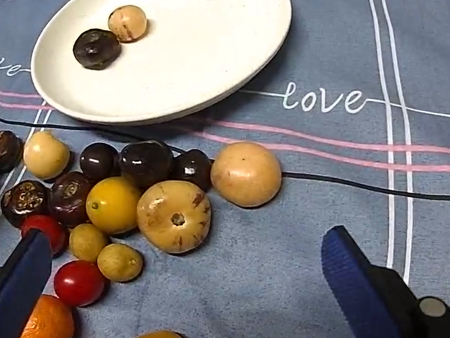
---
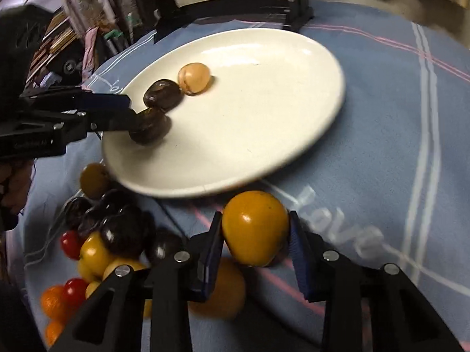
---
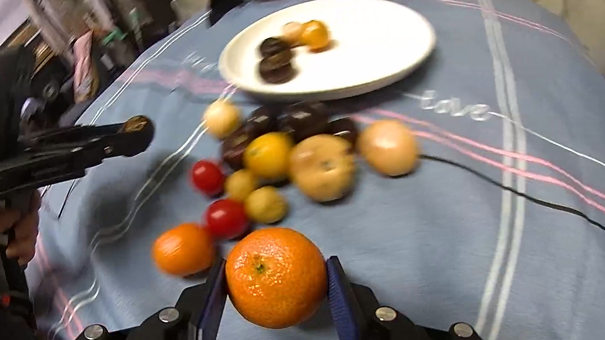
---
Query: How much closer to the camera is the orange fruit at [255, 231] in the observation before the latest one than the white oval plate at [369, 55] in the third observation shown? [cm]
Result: 16.6cm
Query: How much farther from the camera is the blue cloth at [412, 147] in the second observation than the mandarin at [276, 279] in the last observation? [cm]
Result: 3.7cm
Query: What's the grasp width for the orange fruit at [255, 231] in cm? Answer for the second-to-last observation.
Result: 3.6cm
